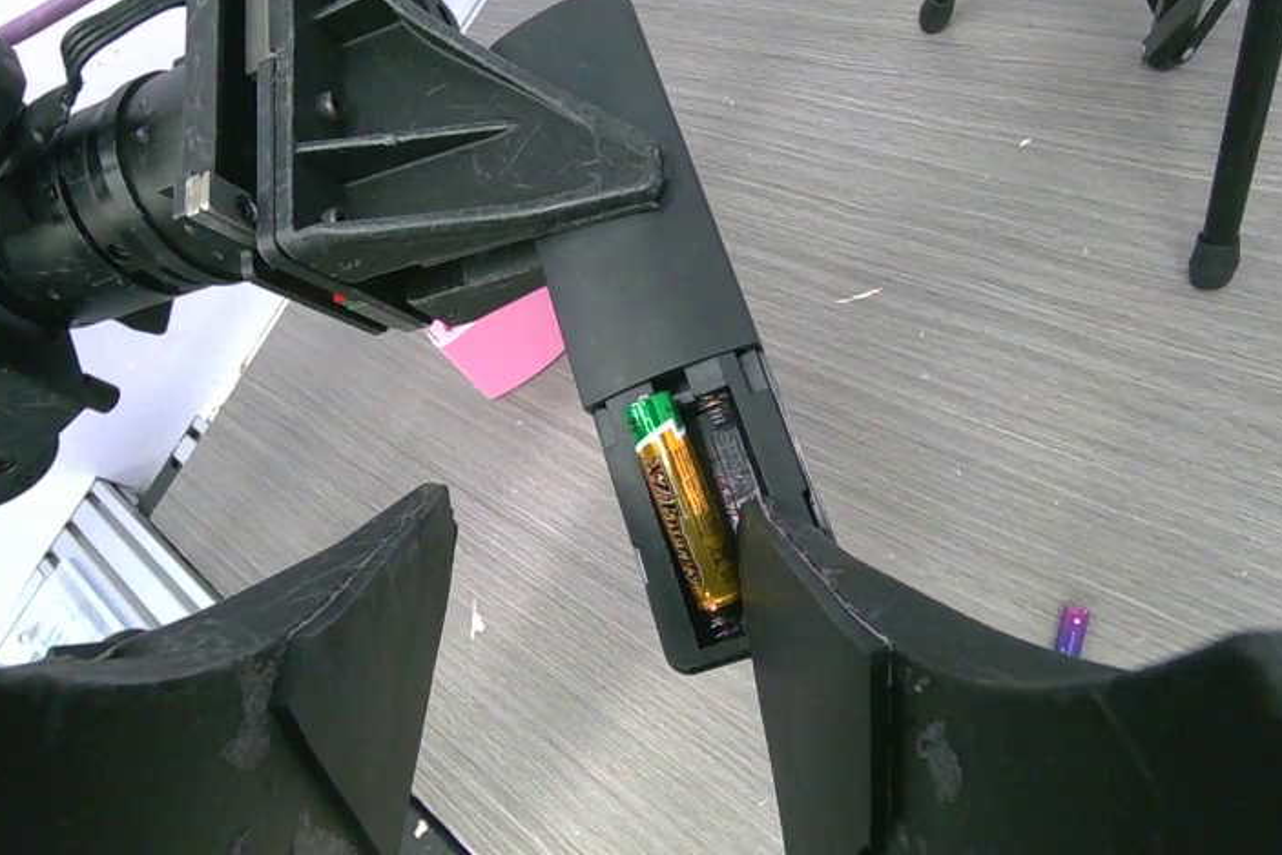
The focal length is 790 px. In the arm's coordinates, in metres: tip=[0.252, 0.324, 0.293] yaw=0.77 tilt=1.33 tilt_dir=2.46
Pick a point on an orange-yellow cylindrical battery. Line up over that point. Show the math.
Orange-yellow cylindrical battery: at (688, 509)
Going straight down, the gripper lands at: (610, 519)
Error right in the image ≈ 0.016 m
Error up in the image ≈ 0.000 m
Image right, in the arm's axes = (cos(yaw), sin(yaw)) = (cos(0.77), sin(0.77)) = (0.718, 0.696)
Image up, in the arm's axes = (-sin(yaw), cos(yaw)) = (-0.696, 0.718)
Move = error right × image right + error up × image up = 0.016 × (0.718, 0.696) + 0.000 × (-0.696, 0.718) = (0.011, 0.011) m
Goal = tip + move = (0.252, 0.324) + (0.011, 0.011) = (0.263, 0.335) m
Distance to move = √(0.011² + 0.011²) = 0.016 m
Lined up to begin with (within 0.02 m)? 0.016 < 0.02, so yes
